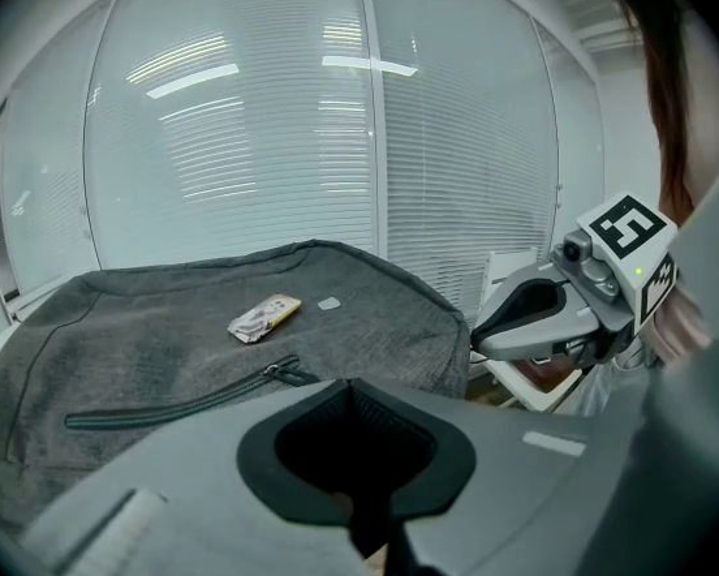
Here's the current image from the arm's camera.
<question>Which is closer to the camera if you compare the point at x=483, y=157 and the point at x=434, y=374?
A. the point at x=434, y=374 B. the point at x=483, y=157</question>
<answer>A.</answer>
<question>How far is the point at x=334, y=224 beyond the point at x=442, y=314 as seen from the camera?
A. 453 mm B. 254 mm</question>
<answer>A.</answer>
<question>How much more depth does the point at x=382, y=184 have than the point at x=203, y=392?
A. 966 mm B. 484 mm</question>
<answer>B.</answer>
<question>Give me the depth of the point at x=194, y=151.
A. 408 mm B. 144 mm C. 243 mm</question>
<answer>A.</answer>
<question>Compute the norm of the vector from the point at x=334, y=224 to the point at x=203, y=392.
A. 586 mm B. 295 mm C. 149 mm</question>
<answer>A.</answer>
